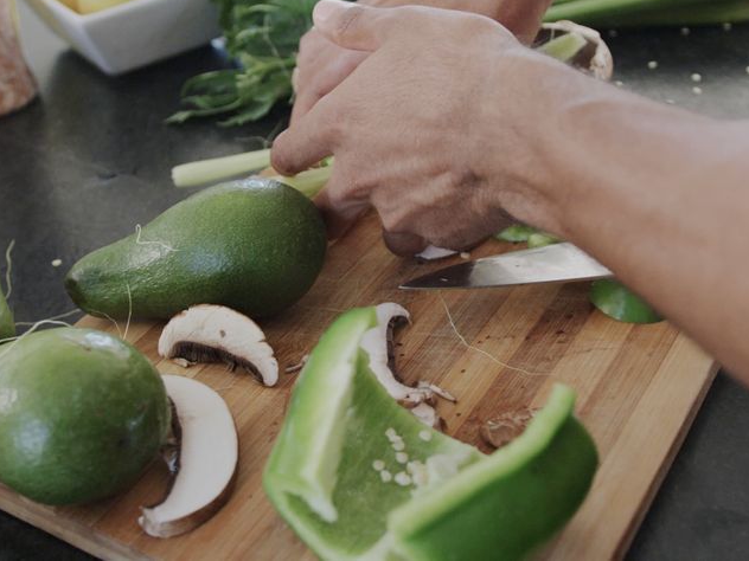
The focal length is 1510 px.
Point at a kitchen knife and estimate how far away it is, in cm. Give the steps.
Pixel: (517, 269)
Opposite edges: (399, 287), (607, 269)
Size in pixels = sqrt((607 - 399)^2 + (287 - 269)^2) = 209 px
True size ≈ 10.7 cm
Depth = focal length * true size / size in pixels = 1510 * 10.7 / 209 = 77.3 cm
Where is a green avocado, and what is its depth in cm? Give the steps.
Pixel: (210, 255)
Opposite edges: (66, 288), (322, 229)
Size in pixels = sqrt((322 - 66)^2 + (288 - 229)^2) = 263 px
True size ≈ 13.2 cm
Depth = focal length * true size / size in pixels = 1510 * 13.2 / 263 = 75.8 cm
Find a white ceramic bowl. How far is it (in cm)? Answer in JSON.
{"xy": [133, 17], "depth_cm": 99.4}
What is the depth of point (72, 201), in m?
0.91
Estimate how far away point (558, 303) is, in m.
0.78
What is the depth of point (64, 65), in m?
1.07
